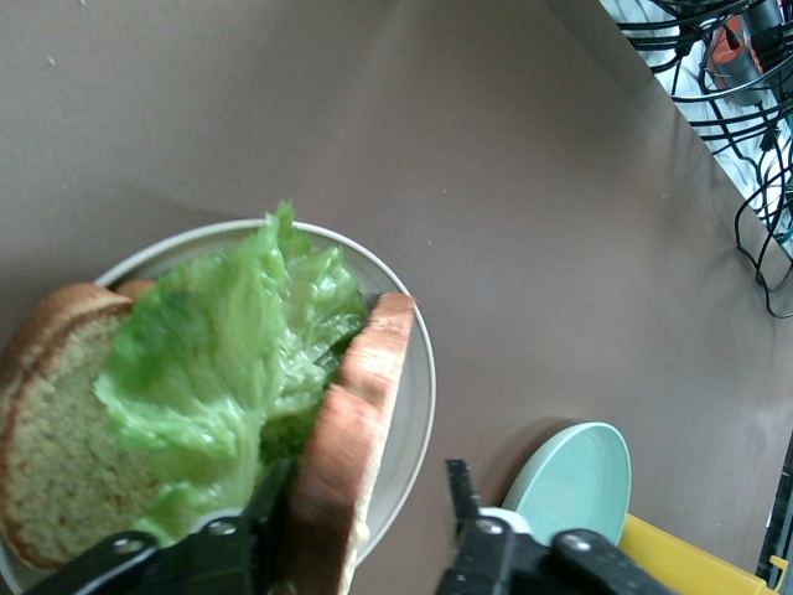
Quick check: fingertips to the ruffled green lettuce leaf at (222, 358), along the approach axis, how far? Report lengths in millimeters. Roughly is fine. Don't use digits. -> Seventeen millimetres.
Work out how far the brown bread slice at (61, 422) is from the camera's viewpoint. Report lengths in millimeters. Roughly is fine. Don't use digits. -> One hundred fifty-one millimetres.
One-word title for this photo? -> Sandwich
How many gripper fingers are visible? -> Two fingers
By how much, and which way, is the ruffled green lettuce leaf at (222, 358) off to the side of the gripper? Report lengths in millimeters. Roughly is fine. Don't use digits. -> Fifty-six millimetres to the left.
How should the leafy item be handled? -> Gently, to avoid tearing it
